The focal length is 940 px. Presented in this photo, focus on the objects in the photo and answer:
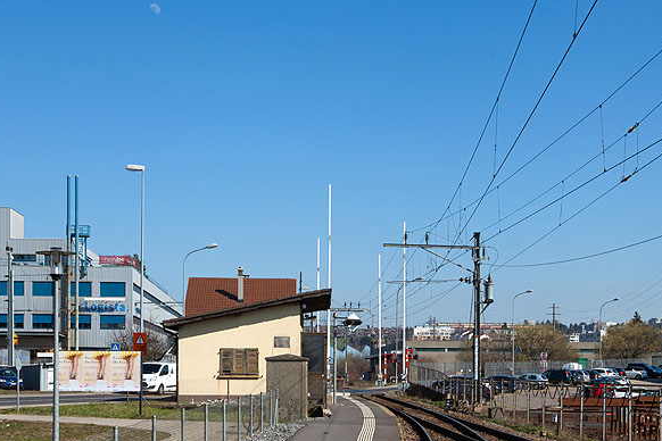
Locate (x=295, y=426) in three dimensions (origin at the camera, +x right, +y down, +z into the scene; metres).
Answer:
(-1.17, 6.79, 30.96)

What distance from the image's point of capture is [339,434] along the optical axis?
90.8ft

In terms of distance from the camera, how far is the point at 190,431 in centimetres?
2222

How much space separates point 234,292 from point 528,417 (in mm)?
16707

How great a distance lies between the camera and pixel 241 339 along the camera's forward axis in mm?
38393

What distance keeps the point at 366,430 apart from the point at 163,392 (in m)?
23.7

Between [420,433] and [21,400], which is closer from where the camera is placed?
[420,433]

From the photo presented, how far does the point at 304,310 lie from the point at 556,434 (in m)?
13.1

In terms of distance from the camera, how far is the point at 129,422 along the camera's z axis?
2948 cm

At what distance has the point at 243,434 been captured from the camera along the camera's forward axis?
25.6 meters

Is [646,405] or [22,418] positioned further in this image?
[646,405]

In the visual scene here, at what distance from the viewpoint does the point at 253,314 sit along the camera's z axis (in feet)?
126

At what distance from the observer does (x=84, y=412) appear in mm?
33966

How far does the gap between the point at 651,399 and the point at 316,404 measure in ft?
52.2

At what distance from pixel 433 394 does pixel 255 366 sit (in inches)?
812

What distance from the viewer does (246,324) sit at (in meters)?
38.5

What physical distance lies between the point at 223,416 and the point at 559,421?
15506 mm

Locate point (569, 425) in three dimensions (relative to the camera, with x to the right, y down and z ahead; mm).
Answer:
(9254, 7983, 36170)

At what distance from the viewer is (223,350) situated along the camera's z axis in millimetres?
38231

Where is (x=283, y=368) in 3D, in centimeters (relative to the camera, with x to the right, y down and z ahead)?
(-168, 530, 3364)

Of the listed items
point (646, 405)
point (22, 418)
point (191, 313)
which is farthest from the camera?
point (191, 313)

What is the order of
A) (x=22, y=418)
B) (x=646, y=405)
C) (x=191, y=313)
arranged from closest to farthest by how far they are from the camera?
(x=22, y=418) → (x=646, y=405) → (x=191, y=313)
